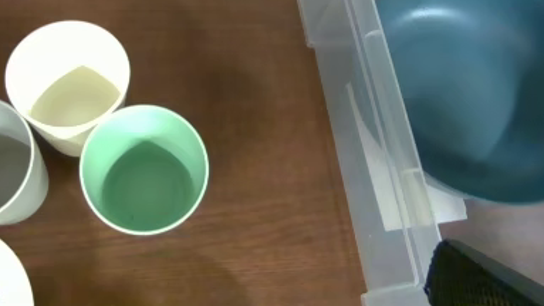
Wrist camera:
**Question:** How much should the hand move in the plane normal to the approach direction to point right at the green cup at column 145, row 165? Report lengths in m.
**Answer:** 0.052 left and 0.125 down

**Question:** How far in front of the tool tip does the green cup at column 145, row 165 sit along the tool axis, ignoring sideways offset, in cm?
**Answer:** 22.6

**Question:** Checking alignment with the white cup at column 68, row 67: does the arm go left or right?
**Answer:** left

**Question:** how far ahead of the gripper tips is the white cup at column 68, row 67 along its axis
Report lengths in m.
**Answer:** 0.249

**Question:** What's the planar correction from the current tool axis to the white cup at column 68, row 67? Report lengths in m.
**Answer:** 0.107 left and 0.054 down

